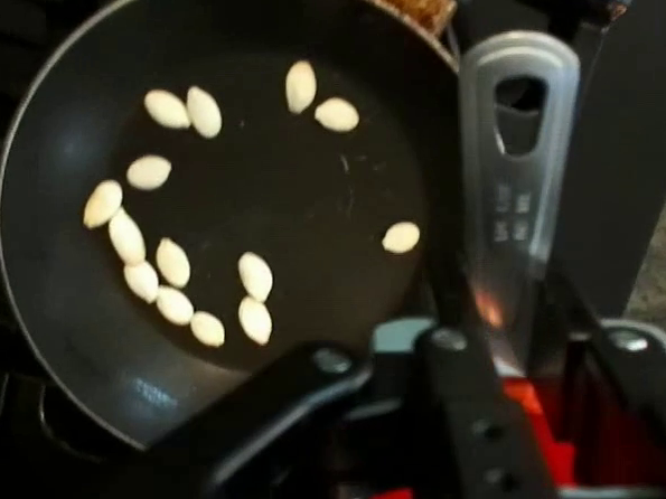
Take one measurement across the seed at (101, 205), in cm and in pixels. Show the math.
Actual size ≈ 2.4 cm
Edges: (86, 227), (118, 182)
Apparent size = √((118 - 86)² + (227 - 182)²) = 55 px
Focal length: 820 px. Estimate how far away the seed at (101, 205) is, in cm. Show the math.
Depth = focal length × actual size / apparent size = 820 × 2.4 / 55 = 35.8 cm
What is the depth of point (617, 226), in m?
0.412
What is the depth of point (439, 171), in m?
0.351
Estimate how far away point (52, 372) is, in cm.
32.9
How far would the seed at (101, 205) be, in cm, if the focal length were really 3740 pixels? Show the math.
Depth = focal length × actual size / apparent size = 3740 × 2.4 / 55 = 163.2 cm
